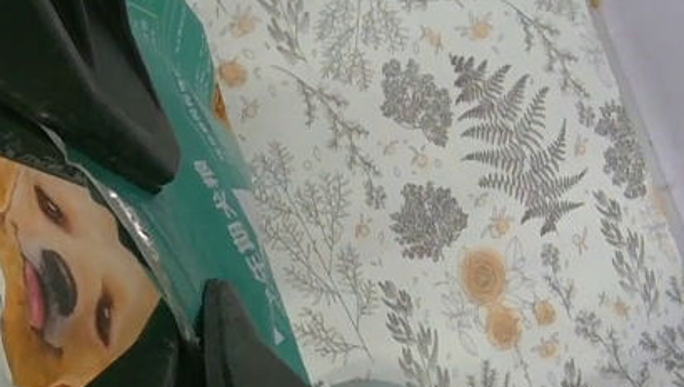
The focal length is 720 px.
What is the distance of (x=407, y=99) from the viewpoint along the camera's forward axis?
0.565m

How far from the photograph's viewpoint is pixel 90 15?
122mm

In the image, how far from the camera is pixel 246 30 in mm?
519

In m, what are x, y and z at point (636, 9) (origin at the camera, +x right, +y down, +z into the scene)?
(0.235, -0.151, 0.646)

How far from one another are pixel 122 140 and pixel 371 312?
1.382 ft

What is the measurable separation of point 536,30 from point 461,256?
0.200 metres

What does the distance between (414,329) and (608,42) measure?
302 millimetres

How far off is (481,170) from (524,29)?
12.8 cm

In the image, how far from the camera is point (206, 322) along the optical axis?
4.51 inches

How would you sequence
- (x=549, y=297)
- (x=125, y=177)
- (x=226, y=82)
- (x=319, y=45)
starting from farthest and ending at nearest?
1. (x=549, y=297)
2. (x=319, y=45)
3. (x=226, y=82)
4. (x=125, y=177)

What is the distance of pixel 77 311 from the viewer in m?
0.197

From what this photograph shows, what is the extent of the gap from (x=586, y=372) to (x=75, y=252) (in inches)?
19.06

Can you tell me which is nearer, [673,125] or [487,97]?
[487,97]

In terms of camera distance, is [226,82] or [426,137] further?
[426,137]

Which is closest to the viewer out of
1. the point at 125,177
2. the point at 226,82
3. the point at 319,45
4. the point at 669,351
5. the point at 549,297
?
the point at 125,177

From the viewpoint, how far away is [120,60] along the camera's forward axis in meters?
0.129

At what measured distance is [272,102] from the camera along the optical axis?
51.9cm

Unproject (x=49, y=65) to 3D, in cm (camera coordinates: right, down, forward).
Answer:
(-4.0, -1.7, 9.3)

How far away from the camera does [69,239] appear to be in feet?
0.656

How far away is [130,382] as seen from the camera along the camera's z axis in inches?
3.39

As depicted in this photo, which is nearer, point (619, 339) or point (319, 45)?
point (319, 45)

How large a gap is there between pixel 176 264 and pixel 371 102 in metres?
0.436

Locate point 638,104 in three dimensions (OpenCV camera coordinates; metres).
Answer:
(0.240, -0.074, 0.654)
